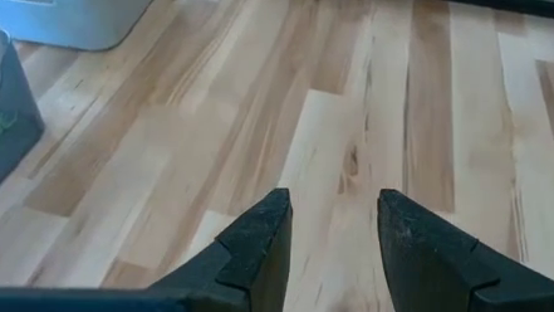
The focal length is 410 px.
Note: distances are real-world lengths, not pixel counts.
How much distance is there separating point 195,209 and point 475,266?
0.25 m

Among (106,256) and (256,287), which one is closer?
(256,287)

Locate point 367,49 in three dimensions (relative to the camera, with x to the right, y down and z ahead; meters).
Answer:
(0.095, -0.111, 0.417)

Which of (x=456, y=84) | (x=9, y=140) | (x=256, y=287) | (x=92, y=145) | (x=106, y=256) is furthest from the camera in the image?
(x=456, y=84)

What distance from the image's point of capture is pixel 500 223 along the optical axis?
0.29m

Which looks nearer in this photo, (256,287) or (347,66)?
(256,287)

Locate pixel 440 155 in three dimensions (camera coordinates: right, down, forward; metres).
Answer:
(0.136, -0.001, 0.331)

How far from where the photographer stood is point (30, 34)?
400 mm

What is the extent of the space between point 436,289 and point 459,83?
1.192 feet

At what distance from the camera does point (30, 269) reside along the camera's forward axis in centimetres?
27.0

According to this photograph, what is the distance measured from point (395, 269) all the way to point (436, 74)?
0.35m

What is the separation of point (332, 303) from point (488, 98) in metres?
0.25

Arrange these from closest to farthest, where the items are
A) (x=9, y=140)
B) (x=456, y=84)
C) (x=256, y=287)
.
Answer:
(x=256, y=287), (x=9, y=140), (x=456, y=84)

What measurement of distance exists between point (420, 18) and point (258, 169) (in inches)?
11.20

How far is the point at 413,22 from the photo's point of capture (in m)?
0.45

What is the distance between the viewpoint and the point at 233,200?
30.2 cm

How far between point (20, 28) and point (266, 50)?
0.23m

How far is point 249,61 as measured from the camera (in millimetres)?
401

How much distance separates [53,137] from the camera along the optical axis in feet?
1.11

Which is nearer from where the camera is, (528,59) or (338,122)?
(338,122)

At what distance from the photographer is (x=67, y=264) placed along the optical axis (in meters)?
0.27

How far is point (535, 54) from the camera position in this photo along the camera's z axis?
1.376 feet

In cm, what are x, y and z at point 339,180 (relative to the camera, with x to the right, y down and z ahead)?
(4.9, 1.9, 31.4)
